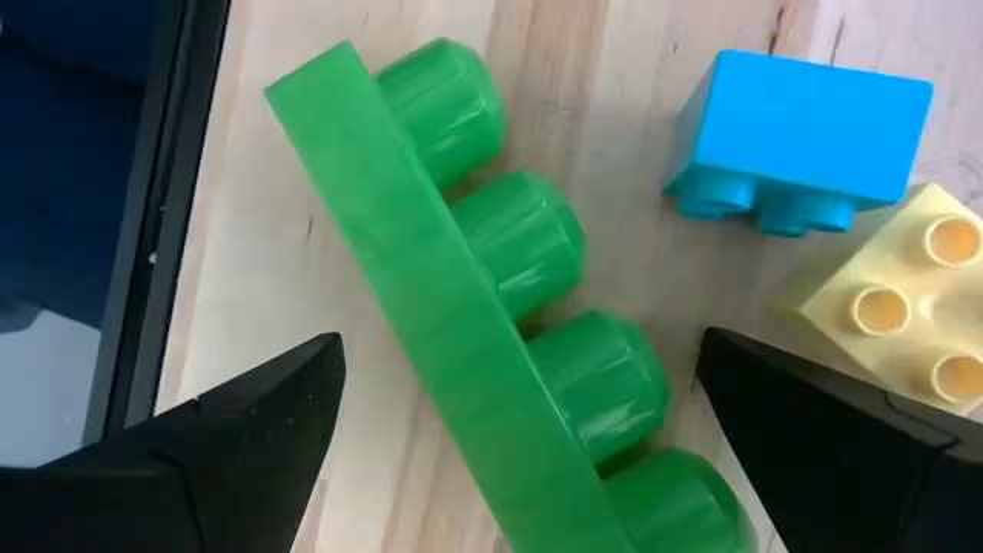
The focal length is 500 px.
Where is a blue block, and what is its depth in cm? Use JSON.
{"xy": [807, 140], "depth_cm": 7.3}
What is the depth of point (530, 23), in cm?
11.1
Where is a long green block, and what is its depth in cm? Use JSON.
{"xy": [492, 324], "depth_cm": 8.0}
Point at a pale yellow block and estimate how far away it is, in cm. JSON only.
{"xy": [906, 309], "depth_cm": 7.9}
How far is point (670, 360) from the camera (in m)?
0.107
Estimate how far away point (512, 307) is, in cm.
8.9
